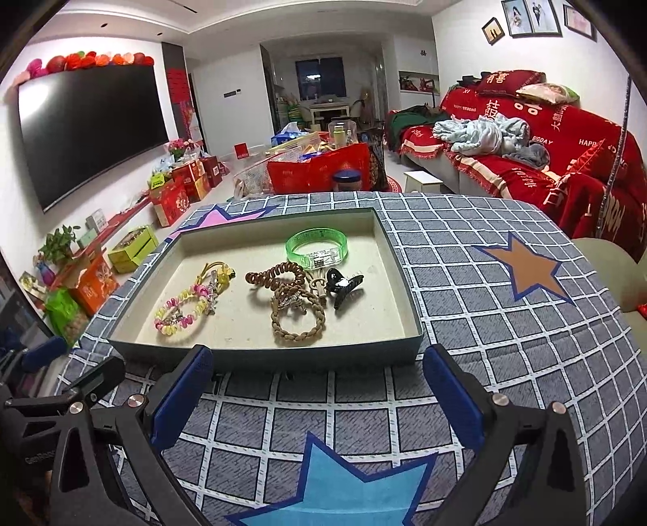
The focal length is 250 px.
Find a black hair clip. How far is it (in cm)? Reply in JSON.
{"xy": [338, 283], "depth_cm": 22.7}
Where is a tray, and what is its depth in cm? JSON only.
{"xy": [376, 327], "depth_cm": 20.6}
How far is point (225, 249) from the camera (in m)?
0.336
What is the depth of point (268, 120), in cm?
393.6
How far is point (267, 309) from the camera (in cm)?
23.6
